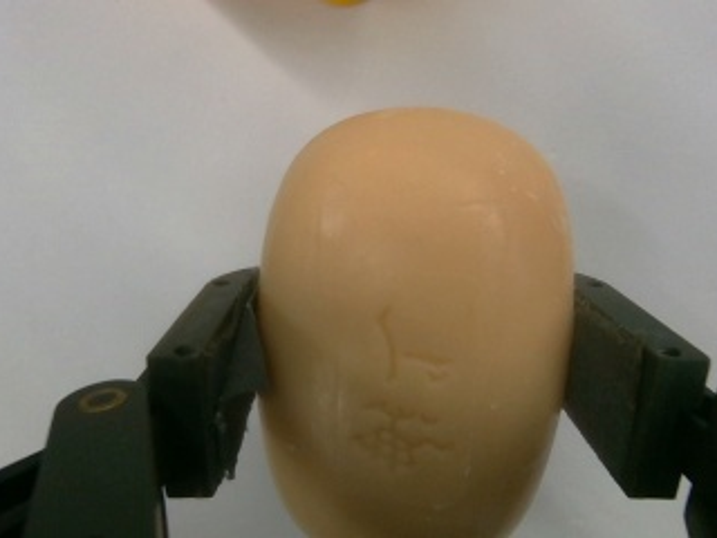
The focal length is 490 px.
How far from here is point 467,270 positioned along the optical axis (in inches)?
2.89

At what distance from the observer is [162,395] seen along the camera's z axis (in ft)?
0.217

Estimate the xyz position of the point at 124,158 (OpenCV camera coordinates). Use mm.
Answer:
(-77, -37, 159)

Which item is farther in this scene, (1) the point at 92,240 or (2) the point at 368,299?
(1) the point at 92,240

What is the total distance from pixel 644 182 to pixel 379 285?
0.392 feet

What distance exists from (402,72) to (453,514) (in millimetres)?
130

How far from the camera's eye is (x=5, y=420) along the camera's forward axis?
0.155 m

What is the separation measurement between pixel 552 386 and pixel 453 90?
4.21 inches

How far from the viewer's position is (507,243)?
2.93 inches

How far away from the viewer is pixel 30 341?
0.513 ft

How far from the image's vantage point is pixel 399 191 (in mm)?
74

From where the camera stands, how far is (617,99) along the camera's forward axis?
0.154m

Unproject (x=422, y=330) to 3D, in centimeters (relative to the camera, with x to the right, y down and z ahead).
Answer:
(1.0, 0.9, 7.4)

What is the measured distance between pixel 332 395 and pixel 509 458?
1.21 inches

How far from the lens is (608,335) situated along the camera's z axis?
0.077m

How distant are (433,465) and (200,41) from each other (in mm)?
151

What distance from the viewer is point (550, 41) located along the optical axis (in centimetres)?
15.6

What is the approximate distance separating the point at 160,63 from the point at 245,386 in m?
0.130

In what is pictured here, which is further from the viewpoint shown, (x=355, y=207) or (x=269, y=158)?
(x=269, y=158)

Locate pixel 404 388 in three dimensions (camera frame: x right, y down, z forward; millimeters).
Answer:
(7, 18, 75)

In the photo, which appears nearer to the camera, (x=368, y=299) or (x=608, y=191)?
(x=368, y=299)
